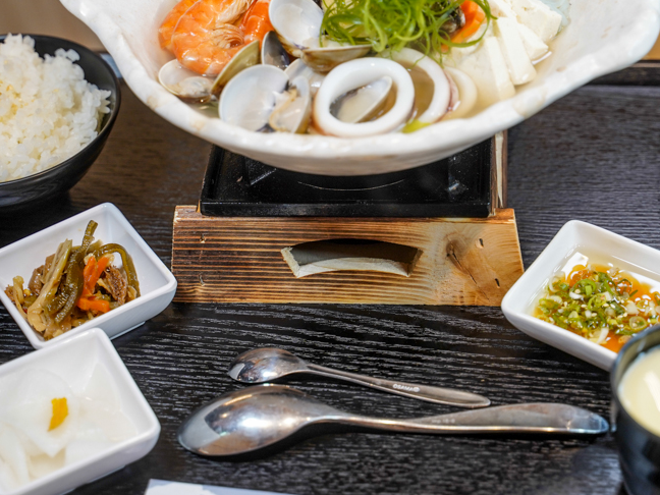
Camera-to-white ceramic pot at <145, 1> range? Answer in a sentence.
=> The photo places the white ceramic pot at <145, 1> at a depth of 56.5 centimeters.
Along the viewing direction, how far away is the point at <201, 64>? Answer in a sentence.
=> The distance between the lens and the point at <201, 64> is 53.9 centimeters.
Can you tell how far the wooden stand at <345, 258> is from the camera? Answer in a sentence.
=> The wooden stand at <345, 258> sits 55.4 centimeters from the camera.
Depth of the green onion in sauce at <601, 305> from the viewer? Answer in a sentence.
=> From the viewpoint of this photo, the green onion in sauce at <601, 305> is 50.8 centimeters away.
